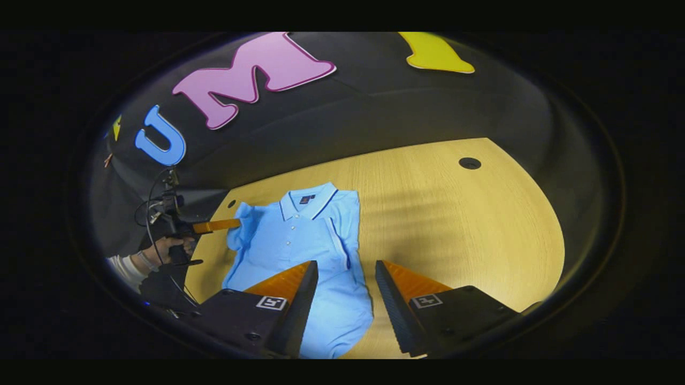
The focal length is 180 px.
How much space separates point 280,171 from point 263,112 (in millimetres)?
279

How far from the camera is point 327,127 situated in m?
0.42

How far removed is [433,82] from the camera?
27.3cm

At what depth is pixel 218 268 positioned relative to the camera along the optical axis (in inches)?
15.51

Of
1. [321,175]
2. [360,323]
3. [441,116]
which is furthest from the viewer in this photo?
[321,175]

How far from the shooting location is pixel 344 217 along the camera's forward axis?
0.36 metres

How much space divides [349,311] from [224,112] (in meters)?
0.58

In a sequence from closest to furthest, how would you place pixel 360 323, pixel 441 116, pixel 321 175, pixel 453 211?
pixel 360 323 → pixel 453 211 → pixel 441 116 → pixel 321 175

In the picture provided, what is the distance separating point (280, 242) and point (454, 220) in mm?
381

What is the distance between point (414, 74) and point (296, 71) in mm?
260

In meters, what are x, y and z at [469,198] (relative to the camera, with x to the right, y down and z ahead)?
(0.252, 0.003, 0.275)

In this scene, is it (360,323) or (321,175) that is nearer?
(360,323)

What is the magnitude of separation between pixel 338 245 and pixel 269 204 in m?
0.31

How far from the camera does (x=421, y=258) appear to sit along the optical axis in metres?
0.25

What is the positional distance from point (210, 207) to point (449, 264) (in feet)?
3.06

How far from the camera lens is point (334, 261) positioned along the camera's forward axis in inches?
11.66

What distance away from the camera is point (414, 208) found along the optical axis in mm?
317

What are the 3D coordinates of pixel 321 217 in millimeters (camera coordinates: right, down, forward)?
(-49, 54, 388)

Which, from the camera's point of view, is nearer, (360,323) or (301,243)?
(360,323)

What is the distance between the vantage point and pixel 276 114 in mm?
368

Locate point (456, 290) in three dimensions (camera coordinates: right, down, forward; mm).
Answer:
(64, 60, 67)

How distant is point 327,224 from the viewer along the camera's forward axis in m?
0.36

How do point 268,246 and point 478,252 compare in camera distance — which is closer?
point 478,252
